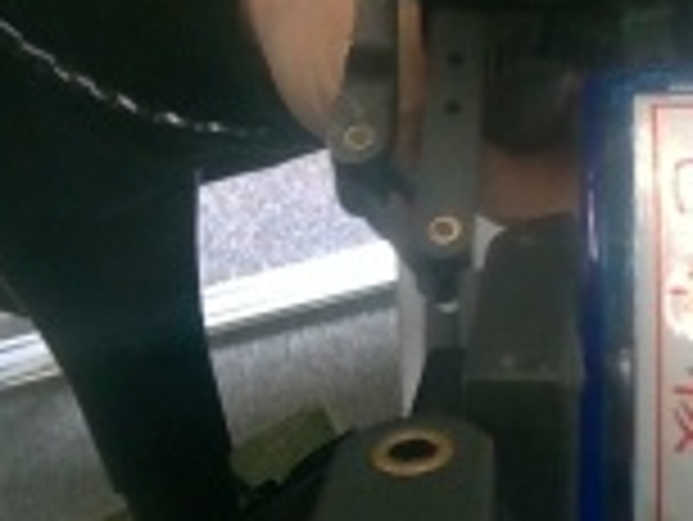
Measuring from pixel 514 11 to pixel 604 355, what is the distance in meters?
0.11

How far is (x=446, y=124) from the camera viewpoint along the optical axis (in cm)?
16.7

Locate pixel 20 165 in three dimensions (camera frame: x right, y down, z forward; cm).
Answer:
(-9.8, -3.0, 34.0)

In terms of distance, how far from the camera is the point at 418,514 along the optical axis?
0.207 feet

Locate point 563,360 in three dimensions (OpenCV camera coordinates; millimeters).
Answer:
(17, 8, 75)

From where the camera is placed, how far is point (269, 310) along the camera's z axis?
1.52 m

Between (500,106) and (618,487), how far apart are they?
0.11 m

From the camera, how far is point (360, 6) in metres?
0.18

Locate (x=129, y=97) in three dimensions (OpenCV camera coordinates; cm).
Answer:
(-5.9, -4.6, 29.9)

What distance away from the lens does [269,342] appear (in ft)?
4.85

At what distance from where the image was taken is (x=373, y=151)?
16.7 cm

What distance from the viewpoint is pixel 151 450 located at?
52.7cm

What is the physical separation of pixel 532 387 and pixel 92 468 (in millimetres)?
1392

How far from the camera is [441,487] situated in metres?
0.07

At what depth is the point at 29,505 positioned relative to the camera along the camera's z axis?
1.39 meters

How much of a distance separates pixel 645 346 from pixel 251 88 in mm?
206
